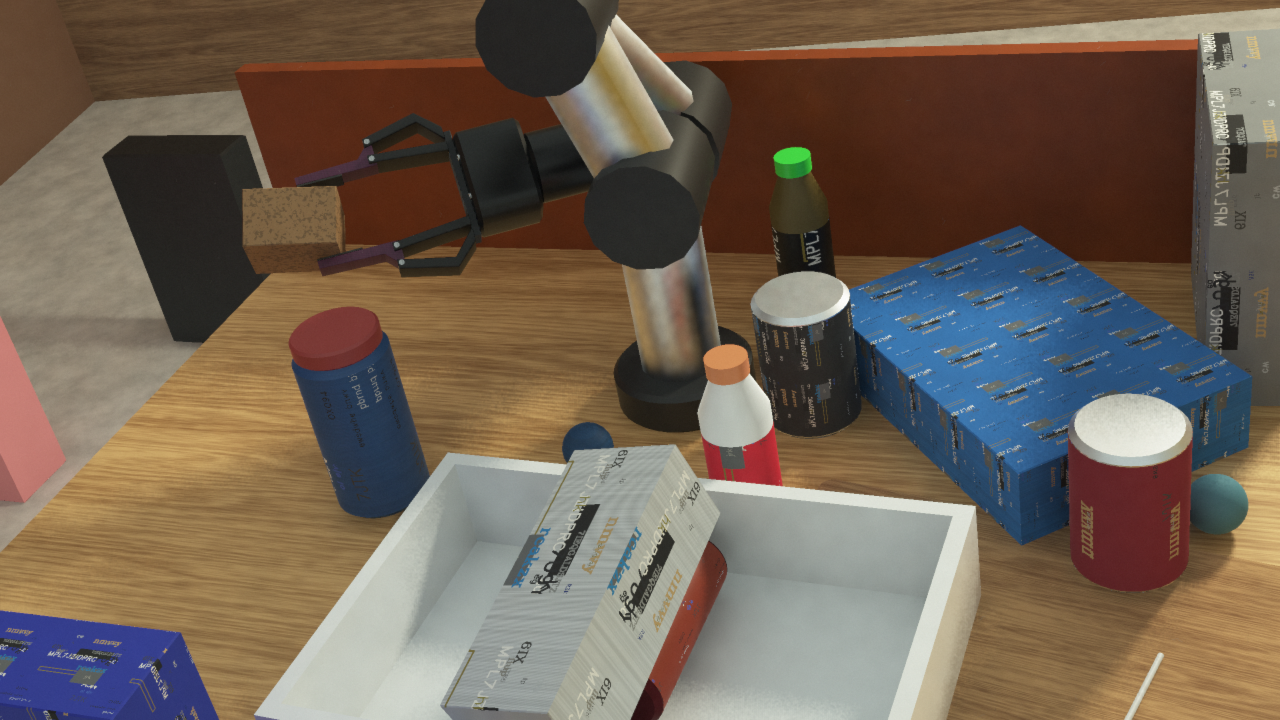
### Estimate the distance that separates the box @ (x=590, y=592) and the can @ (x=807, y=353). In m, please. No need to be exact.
0.3 m

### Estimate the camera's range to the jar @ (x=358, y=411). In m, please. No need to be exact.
1.1 m

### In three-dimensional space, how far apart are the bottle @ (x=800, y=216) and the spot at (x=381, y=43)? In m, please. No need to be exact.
2.7 m

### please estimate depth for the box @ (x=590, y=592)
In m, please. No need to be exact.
0.9 m

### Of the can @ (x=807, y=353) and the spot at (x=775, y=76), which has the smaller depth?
The can @ (x=807, y=353)

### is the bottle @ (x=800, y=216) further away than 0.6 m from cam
Yes

